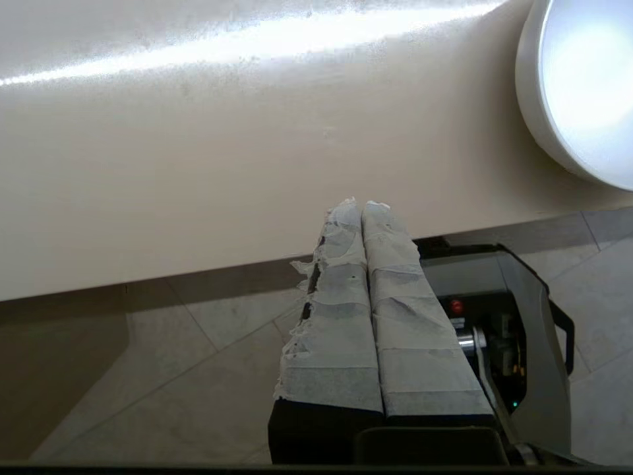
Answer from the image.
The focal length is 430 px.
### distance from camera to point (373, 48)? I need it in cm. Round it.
23 cm

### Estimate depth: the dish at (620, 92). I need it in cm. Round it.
22 cm

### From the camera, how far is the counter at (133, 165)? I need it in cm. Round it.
24 cm

